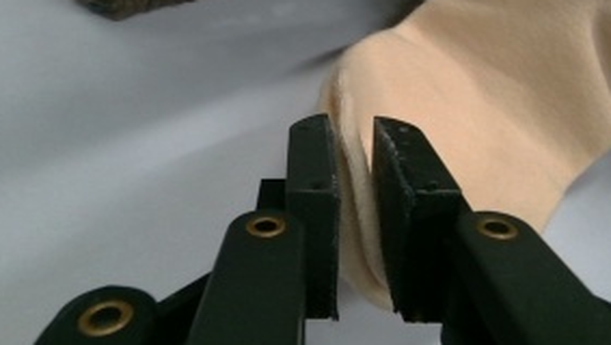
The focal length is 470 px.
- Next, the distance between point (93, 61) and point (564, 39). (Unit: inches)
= 5.4
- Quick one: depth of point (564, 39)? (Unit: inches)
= 5.5
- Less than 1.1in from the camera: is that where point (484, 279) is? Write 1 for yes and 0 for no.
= 0
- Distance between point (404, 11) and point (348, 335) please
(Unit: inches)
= 5.4
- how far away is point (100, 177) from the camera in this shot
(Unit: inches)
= 4.4
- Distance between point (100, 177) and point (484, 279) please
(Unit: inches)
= 3.5
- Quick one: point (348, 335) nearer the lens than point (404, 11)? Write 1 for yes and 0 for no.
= 1
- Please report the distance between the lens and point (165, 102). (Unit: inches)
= 5.1
